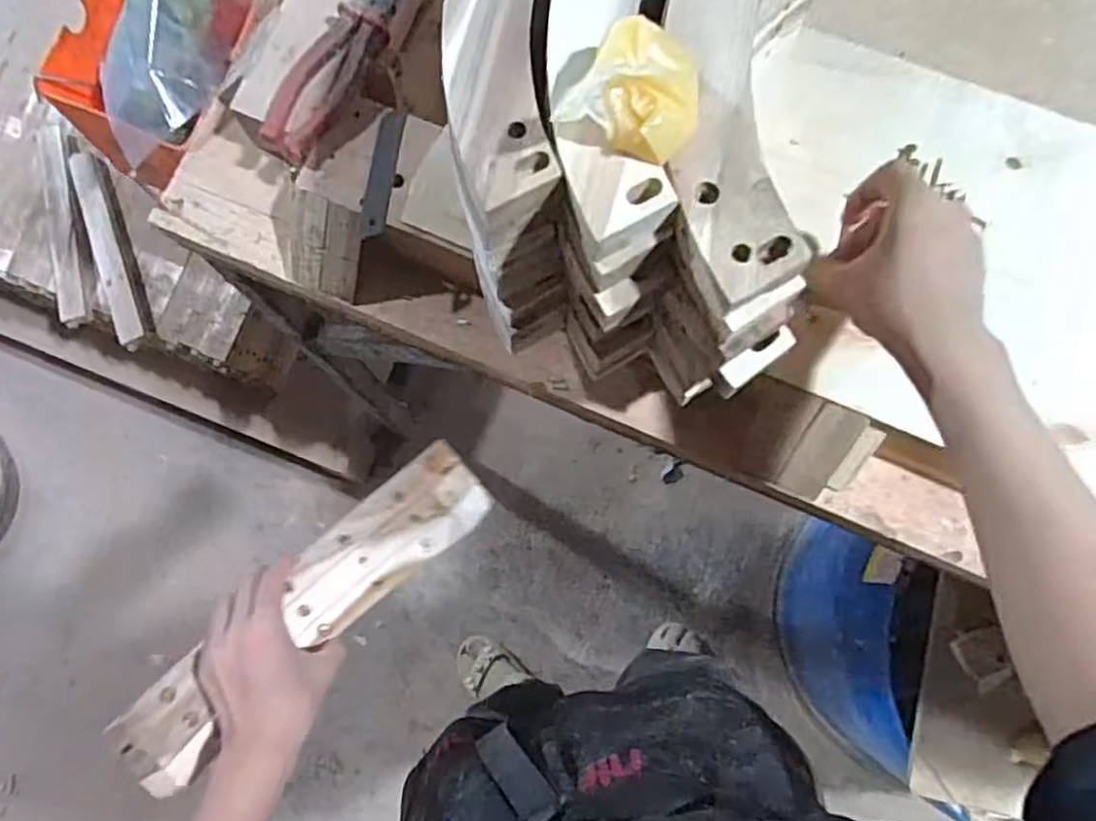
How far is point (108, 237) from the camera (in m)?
1.076
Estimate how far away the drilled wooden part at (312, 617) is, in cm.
48.6
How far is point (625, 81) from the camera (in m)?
0.289
